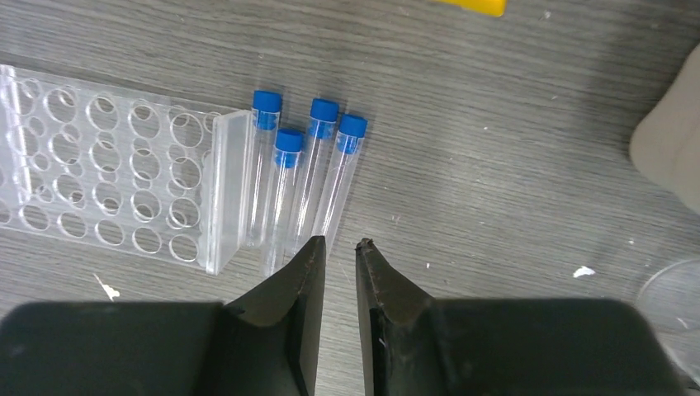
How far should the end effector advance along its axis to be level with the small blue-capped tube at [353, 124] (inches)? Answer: About 2.0 in, forward only.
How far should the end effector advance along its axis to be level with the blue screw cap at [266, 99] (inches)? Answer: About 2.4 in, forward only.
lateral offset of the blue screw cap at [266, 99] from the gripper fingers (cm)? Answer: Maybe 3.4 cm left.
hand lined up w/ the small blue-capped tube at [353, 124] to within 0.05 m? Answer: Yes.
